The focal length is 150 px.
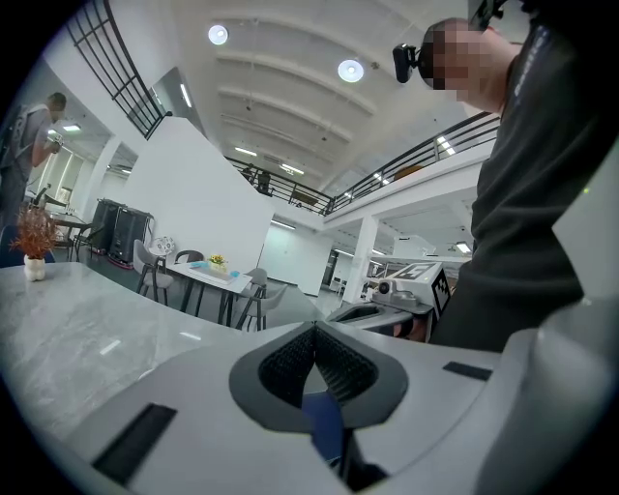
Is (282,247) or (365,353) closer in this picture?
(365,353)

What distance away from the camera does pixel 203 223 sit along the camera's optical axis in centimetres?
253.6

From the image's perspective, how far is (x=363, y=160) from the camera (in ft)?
14.792

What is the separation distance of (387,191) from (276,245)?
414.0cm

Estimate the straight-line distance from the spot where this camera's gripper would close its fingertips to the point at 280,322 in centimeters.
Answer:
263.8

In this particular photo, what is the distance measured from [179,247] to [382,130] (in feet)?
18.374

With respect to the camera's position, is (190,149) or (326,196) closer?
(190,149)

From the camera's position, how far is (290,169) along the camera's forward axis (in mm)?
6754

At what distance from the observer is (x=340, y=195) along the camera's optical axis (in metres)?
4.749

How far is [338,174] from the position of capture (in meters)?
5.344

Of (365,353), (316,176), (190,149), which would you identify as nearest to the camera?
(365,353)

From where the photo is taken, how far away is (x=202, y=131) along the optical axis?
382.5cm

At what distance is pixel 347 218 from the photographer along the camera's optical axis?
3462mm

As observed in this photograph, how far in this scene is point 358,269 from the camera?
8.496ft

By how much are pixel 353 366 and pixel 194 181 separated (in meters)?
3.751

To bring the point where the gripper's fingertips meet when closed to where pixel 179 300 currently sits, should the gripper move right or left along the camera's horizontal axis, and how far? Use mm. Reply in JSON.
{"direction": "left", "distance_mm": 2032}

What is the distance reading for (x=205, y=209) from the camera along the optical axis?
8.364ft

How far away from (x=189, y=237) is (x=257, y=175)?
10.683ft

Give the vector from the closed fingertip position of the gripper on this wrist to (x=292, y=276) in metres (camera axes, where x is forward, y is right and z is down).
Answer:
(5.368, -0.717, 0.944)

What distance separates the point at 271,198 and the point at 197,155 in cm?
239.9

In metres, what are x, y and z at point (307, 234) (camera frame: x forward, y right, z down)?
(5.789, -0.163, -0.622)

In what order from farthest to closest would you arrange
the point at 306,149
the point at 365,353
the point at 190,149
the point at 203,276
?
the point at 306,149
the point at 190,149
the point at 203,276
the point at 365,353

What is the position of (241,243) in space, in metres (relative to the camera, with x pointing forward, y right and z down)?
(2.894, -1.469, -0.144)

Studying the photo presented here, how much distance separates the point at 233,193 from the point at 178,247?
5.169 feet

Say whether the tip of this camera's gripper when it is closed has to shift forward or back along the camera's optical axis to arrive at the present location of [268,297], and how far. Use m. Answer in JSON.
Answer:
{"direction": "forward", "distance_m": 1.631}

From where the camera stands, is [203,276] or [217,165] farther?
[217,165]

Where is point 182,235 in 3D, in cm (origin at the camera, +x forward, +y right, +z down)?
(233.3, -255.3, -29.0)
